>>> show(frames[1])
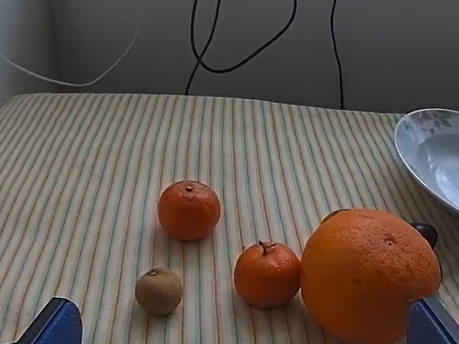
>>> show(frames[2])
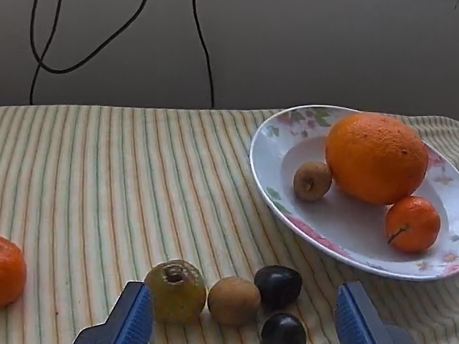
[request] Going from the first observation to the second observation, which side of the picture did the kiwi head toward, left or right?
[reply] Right.
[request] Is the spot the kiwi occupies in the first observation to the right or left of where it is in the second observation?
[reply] Left.
